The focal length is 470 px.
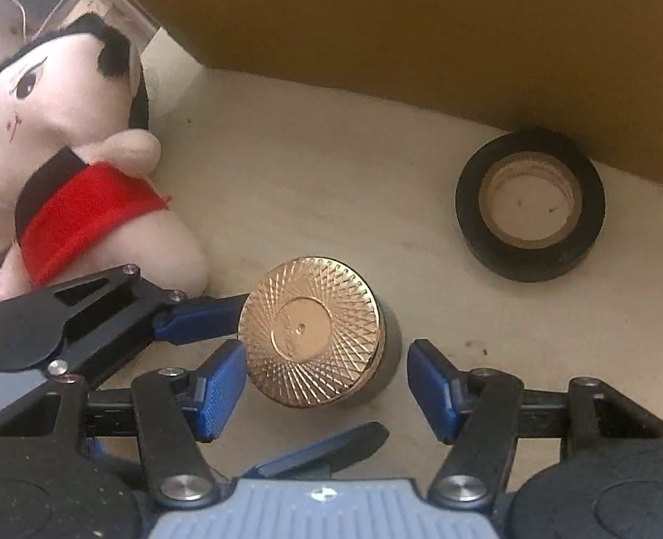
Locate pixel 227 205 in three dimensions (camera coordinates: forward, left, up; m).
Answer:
(0.266, 0.060, 0.037)

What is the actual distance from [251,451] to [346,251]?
0.11 metres

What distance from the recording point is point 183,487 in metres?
0.06

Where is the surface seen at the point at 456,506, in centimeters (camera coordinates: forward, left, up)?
(5.8, -1.8, -3.3)

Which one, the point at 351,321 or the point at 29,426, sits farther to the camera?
the point at 351,321

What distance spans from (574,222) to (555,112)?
4.9 centimetres

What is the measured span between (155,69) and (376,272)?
0.861 ft

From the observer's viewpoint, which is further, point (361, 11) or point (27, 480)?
point (361, 11)

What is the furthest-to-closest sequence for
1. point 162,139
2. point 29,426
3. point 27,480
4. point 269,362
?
point 162,139, point 269,362, point 29,426, point 27,480

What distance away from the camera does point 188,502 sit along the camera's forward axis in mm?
57

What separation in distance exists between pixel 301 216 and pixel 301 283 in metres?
0.08

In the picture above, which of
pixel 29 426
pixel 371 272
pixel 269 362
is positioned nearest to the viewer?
pixel 29 426

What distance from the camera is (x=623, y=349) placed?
16.7 cm

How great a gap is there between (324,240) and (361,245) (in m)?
0.02

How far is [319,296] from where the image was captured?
175 millimetres

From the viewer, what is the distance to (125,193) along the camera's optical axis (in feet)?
0.73

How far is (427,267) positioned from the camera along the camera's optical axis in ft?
0.69

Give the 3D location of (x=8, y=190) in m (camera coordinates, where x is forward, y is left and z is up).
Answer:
(0.221, 0.188, 0.044)

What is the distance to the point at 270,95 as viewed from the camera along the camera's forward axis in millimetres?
279

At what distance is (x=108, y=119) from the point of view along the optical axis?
23.5 centimetres

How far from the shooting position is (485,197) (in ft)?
0.66

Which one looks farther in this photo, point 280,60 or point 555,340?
point 280,60

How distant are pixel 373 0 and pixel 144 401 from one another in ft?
0.56
